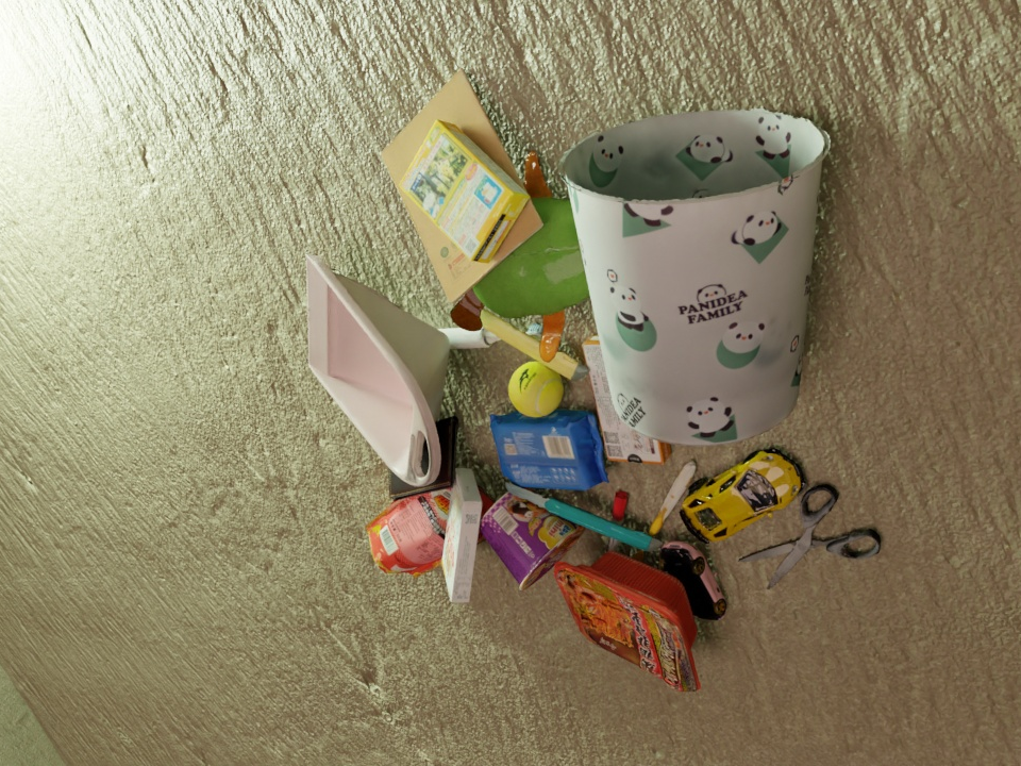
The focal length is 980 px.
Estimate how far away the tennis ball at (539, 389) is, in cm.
114.9
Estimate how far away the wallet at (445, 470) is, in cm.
130.0
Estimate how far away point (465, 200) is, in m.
1.006
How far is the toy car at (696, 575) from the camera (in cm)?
117.4
